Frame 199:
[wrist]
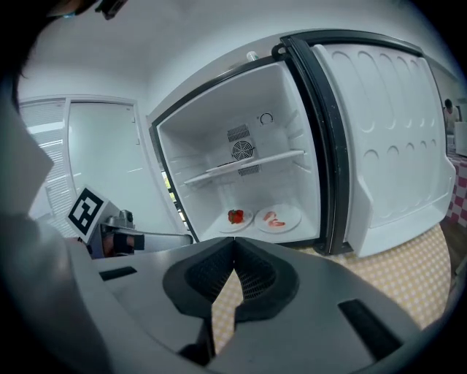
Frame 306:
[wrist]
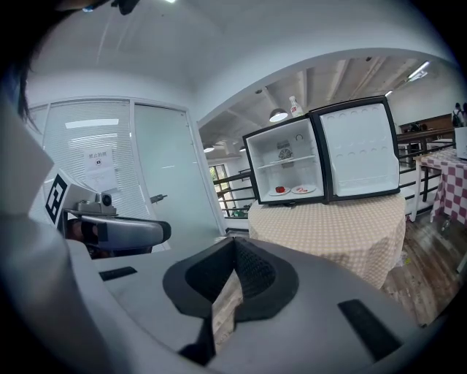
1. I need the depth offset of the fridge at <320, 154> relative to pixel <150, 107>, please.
Just about -72.7cm.
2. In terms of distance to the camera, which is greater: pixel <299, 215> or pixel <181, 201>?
Pixel <181, 201> is more distant.
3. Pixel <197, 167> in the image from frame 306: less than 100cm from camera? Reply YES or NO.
NO
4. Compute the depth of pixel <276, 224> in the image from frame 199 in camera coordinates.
31.7cm or so.
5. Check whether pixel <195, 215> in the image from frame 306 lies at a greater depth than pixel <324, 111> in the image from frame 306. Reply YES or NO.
YES
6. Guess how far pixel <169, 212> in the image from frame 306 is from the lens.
128.9cm, roughly.
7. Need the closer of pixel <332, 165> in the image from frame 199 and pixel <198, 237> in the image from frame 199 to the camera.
pixel <332, 165> in the image from frame 199
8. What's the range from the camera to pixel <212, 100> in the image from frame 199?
Roughly 24.0cm from the viewpoint.
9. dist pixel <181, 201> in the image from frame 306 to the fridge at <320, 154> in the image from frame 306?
About 159.3cm.
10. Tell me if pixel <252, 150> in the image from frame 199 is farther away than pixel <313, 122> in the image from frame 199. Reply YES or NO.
YES
